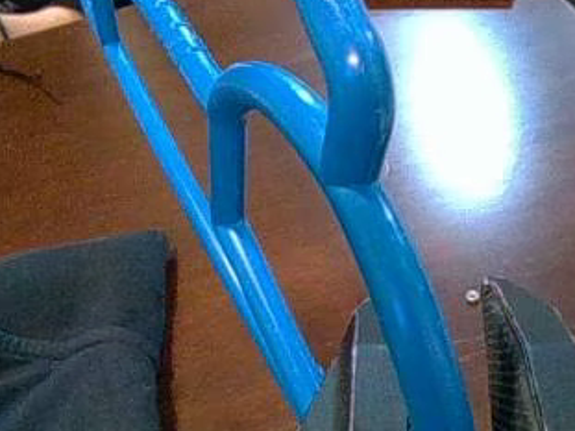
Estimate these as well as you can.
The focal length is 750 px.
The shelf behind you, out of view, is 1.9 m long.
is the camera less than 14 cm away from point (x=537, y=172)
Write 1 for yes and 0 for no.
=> 0
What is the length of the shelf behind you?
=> The shelf behind me is 1.9 m long.
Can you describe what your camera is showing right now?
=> A glossy blue tubular object, which looks like a hanger, stretches across the view above a brown wooden surface. A folded dark cloth lies on the left, and a bright light reflects off the surface on the right. Two dark gripper fingers reach in from the bottom edge.
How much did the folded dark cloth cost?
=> Can't tell from the photo.
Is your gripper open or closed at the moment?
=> It's open.
